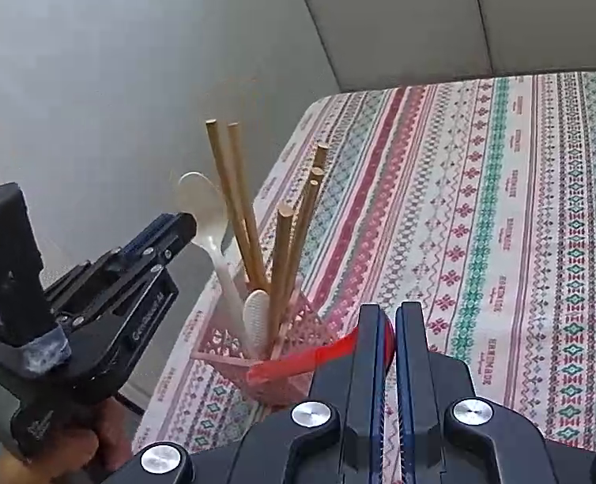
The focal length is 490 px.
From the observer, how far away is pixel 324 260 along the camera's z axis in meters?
0.519

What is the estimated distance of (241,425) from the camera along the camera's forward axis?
16.60 inches

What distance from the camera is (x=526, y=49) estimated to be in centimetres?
92.4

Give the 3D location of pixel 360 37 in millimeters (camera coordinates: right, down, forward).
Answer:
(138, -485, 1079)

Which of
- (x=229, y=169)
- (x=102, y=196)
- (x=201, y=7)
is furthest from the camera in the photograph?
(x=201, y=7)

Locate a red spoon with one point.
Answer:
[303,358]

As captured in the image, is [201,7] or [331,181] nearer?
[331,181]

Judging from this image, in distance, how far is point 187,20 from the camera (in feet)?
2.458

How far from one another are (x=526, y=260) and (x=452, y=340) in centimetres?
10.7

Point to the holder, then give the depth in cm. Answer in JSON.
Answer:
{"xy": [263, 350], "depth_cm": 34.6}

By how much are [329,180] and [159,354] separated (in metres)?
0.305

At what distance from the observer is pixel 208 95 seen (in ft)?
2.676

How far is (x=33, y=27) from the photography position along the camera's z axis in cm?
51.2

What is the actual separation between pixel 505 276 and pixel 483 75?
780mm

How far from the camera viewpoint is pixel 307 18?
1.065 metres

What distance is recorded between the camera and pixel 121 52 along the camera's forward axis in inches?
25.42

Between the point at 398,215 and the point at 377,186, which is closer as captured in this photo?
the point at 398,215

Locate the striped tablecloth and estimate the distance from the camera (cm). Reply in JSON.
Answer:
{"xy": [548, 231], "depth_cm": 42.0}

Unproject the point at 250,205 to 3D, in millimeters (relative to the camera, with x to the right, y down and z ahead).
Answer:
(-34, -26, 354)

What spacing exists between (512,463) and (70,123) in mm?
649
